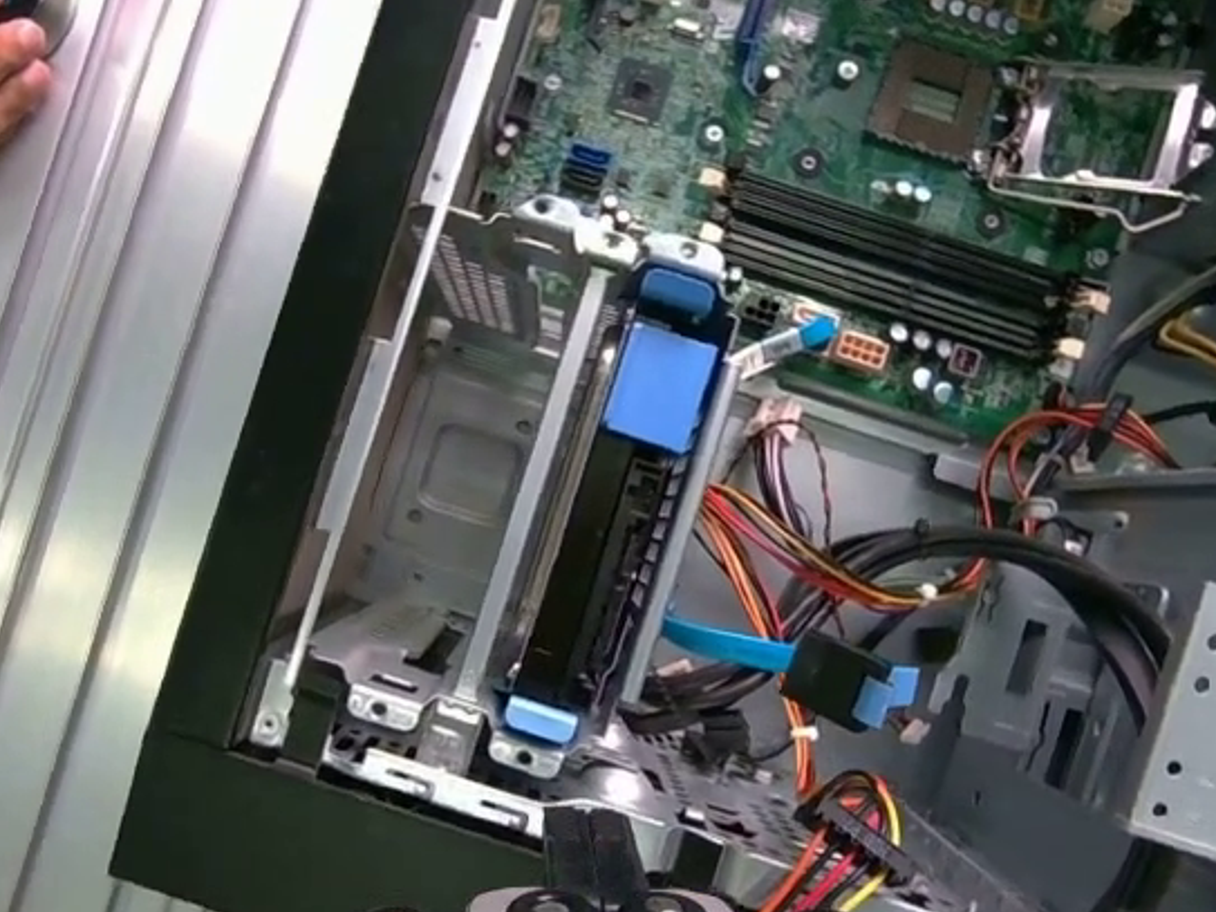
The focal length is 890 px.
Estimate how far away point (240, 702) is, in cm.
19.5
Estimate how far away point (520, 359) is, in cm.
36.3
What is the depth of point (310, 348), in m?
0.194
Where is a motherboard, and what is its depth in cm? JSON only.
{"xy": [800, 113], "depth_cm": 34.9}
